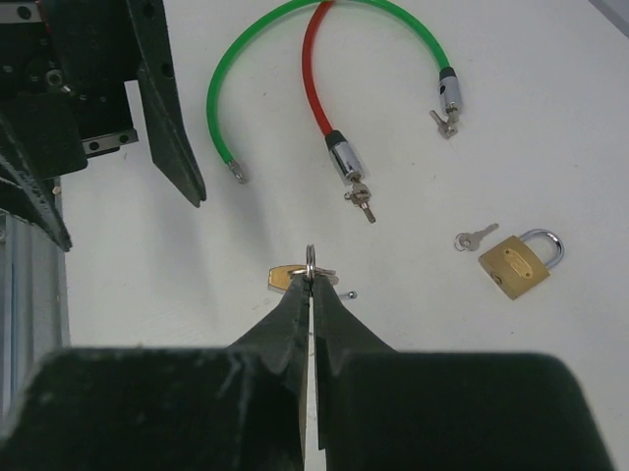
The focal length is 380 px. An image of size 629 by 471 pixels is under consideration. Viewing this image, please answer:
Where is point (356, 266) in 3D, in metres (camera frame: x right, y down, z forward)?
(0.040, 0.028, 0.377)

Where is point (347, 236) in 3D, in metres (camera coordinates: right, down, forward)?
(0.032, -0.001, 0.391)

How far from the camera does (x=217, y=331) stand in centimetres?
36.8

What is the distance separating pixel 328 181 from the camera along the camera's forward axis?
42.0 centimetres

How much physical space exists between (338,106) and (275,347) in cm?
42.3

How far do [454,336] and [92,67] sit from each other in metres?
0.338

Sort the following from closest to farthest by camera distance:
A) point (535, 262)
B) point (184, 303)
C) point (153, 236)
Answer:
point (535, 262) → point (184, 303) → point (153, 236)

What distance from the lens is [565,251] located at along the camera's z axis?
1.176 feet

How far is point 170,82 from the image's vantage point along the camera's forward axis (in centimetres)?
23.0

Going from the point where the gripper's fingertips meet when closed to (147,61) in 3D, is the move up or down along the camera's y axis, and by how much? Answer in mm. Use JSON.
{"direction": "up", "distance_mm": 121}

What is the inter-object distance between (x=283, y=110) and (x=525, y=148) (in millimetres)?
278

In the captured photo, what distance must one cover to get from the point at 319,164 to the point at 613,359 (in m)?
0.327

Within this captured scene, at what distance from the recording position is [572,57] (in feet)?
1.472

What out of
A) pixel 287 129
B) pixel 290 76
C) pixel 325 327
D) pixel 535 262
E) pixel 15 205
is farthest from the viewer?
pixel 290 76

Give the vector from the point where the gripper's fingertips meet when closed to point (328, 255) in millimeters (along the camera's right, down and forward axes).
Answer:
(14, 0, 235)

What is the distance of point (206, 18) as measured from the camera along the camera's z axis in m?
0.557

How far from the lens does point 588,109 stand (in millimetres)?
418

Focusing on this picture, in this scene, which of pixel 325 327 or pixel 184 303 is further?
pixel 184 303

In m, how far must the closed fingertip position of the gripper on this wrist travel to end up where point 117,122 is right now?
0.200

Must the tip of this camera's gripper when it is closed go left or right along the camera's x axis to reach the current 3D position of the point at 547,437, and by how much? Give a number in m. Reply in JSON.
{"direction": "right", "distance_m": 0.020}

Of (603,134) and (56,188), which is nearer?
(603,134)

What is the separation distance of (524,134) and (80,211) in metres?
0.511

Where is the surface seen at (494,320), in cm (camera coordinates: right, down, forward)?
(16.1, 7.4, 34.2)

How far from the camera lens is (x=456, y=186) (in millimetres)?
399

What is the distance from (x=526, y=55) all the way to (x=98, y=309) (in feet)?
1.857

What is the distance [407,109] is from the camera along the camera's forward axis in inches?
17.56

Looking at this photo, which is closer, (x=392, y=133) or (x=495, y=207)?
(x=495, y=207)
